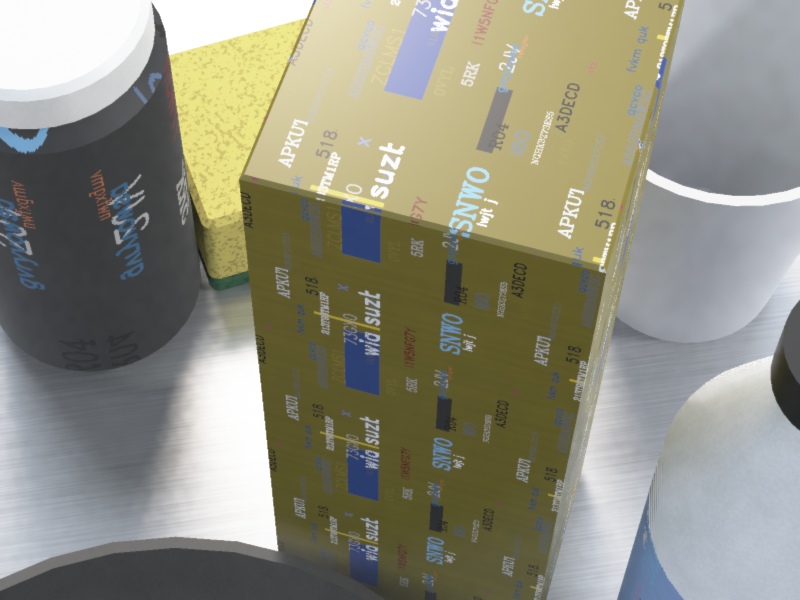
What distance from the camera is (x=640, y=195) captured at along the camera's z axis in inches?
16.16

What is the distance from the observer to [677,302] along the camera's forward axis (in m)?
0.54

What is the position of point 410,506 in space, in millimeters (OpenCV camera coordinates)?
(2, 47, 432)

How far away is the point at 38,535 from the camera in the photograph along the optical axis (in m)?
0.53

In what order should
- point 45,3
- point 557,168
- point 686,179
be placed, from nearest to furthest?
point 557,168
point 45,3
point 686,179

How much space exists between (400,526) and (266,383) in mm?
62

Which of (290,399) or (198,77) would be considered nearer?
(290,399)

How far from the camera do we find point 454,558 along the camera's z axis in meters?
0.45

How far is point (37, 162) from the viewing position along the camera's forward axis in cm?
46.1

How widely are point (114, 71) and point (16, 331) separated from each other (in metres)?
0.12

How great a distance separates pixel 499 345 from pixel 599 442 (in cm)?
19.7

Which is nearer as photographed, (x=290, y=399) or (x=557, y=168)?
(x=557, y=168)

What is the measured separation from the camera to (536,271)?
33.3 centimetres

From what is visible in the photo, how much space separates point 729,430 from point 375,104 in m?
0.10

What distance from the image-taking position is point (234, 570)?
1.550 ft

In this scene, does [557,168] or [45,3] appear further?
[45,3]

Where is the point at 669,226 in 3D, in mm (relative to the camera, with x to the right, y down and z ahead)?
(72, -20, 500)

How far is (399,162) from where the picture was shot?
338 mm

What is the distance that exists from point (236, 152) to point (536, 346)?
21.9cm

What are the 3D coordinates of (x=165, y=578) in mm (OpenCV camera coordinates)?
(-59, 70, 475)

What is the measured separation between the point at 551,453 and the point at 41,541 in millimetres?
197

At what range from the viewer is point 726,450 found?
1.234ft

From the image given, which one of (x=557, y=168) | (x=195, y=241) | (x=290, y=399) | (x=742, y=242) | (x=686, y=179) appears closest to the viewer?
(x=557, y=168)
